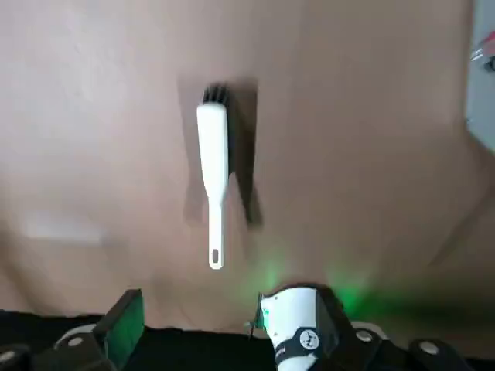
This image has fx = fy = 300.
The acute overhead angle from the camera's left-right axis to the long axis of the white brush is 89°.
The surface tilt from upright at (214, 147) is 85°.
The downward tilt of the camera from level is 55°.
